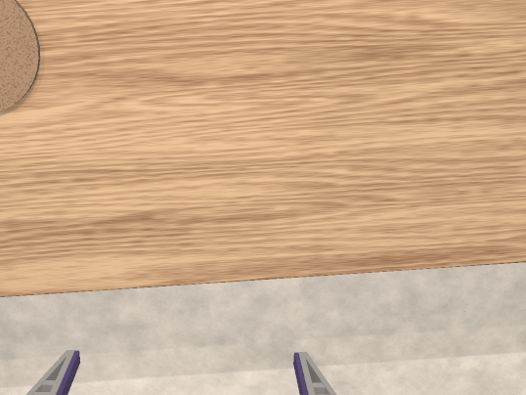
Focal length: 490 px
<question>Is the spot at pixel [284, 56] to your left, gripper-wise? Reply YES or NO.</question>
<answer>NO</answer>
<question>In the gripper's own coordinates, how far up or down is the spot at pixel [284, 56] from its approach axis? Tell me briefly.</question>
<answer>It's 0.080 m up.</answer>
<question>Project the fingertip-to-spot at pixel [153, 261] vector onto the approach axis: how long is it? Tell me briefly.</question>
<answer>The spot at pixel [153, 261]: 0.199 m.</answer>
